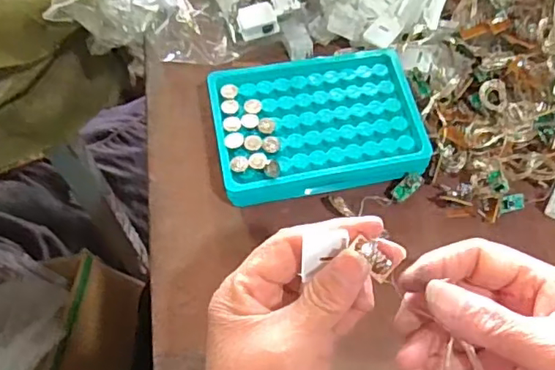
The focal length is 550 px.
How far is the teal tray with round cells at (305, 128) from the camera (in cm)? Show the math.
Opposite edges: (216, 146), (420, 114)
Real span ≈ 13.9 cm
Apparent span = √((420 - 216)² + (146 - 114)²) = 206 px
Distance from the camera = focal length · real span / apparent span = 550 · 13.9 / 206 = 37.1 cm
